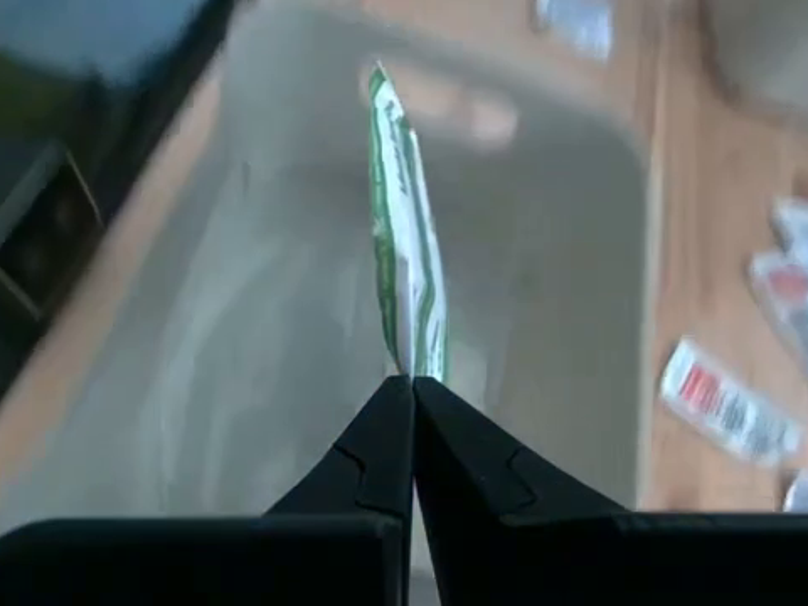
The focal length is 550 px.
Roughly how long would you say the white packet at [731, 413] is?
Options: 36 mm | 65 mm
65 mm
